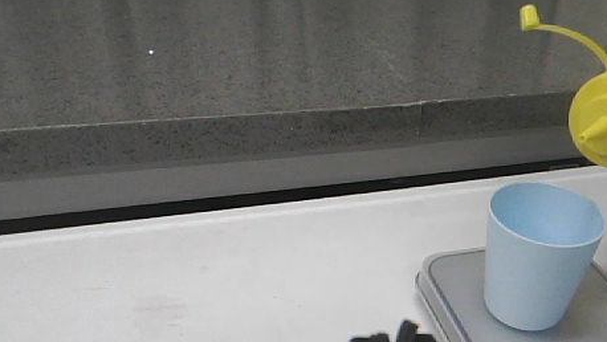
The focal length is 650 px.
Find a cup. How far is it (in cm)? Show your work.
Position in the image: (544, 227)
Opposite edges: (537, 329), (548, 185)
Span in pixels = √((548 - 537)² + (329 - 185)²) = 144 px
True span ≈ 9.8 cm
Depth = focal length × true span / span in pixels = 650 × 9.8 / 144 = 44.2 cm
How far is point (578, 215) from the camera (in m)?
0.437
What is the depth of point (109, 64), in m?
0.615
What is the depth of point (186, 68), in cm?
62.4
